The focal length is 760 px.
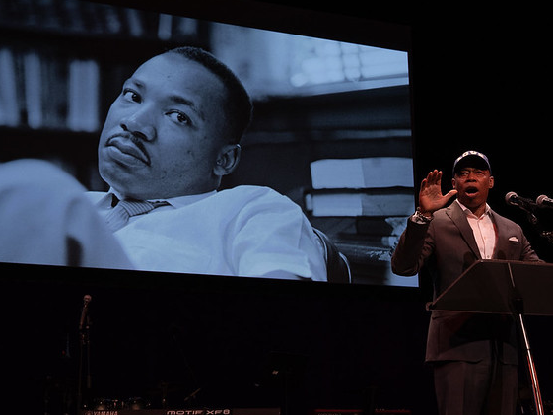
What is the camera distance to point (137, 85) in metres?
5.39

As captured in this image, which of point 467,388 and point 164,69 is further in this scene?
point 164,69

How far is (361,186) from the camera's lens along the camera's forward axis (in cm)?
573

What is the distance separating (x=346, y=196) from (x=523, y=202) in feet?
9.53

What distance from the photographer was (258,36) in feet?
18.8

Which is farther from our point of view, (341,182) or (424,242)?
(341,182)

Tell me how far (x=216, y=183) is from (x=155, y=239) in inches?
23.1

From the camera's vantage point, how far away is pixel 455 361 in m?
2.74

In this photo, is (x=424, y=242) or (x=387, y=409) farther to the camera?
(x=387, y=409)

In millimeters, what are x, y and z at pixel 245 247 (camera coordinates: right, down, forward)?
(-215, 286, 5424)

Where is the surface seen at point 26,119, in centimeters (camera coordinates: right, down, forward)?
(-164, -58, 510)

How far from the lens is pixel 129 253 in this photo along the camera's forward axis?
5137 millimetres

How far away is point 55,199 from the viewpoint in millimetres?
5065

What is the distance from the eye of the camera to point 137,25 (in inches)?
215

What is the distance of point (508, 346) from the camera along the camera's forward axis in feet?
9.14

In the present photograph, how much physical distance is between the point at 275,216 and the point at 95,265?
129cm

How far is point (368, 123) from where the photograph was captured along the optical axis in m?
5.88

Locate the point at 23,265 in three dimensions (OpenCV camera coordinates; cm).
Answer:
(-161, 37, 493)

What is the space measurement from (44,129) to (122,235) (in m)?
0.87

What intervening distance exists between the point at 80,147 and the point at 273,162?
1355 mm

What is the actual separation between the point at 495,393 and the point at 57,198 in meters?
3.32
